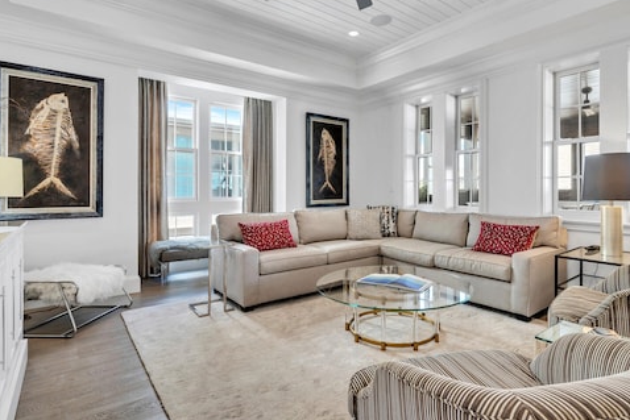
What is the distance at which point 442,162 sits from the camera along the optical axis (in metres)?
5.09

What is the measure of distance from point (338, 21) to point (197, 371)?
3.76 m

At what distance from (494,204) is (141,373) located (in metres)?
3.89

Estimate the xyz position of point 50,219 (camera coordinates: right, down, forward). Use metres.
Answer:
(-2.56, 0.08, 4.12)

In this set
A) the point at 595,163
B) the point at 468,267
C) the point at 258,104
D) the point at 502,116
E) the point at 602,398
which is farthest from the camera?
the point at 258,104

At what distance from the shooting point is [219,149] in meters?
6.18

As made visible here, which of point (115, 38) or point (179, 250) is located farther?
point (179, 250)

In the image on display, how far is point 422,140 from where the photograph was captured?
18.9ft

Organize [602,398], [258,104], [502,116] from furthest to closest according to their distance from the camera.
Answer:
1. [258,104]
2. [502,116]
3. [602,398]

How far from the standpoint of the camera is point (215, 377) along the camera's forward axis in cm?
251

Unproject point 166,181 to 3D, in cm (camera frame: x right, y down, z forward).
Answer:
(-204, -42, 567)

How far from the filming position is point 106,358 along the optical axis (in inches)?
113

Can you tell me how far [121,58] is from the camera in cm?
437

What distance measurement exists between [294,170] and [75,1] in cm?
314

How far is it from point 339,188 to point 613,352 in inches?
205

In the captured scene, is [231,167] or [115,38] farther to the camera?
[231,167]

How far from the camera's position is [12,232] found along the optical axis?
2.30 m

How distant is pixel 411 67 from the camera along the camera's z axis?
4.85 meters

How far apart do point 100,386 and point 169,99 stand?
169 inches

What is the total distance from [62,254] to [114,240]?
0.46m

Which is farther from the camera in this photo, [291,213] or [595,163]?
[291,213]

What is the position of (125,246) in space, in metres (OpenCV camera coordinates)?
(-2.03, 0.39, 4.50)

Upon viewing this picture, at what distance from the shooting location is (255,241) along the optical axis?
13.9 ft
